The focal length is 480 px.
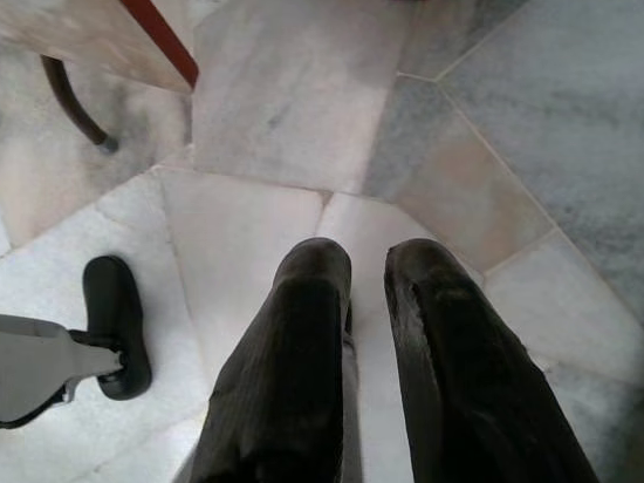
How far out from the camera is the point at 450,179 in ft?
2.071

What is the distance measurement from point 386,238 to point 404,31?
0.937 ft

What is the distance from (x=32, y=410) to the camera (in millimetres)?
418

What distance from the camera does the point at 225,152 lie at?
0.648 meters

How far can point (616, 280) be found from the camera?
62.2 centimetres

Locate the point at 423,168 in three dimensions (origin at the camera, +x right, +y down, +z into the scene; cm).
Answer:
(13.7, -9.9, 63.3)

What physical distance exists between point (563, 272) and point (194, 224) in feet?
1.661

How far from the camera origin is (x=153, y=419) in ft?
2.170

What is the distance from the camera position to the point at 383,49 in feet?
2.081

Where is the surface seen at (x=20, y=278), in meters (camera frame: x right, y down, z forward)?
(-0.425, 0.052, 0.671)

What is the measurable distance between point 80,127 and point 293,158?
0.269 meters

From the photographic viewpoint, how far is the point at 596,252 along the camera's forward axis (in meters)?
0.623

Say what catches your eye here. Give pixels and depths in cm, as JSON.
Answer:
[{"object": "pale tiled floor", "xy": [312, 92], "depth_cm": 64.1}]

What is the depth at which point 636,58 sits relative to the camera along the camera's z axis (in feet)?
2.028

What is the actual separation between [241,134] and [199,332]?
0.914ft
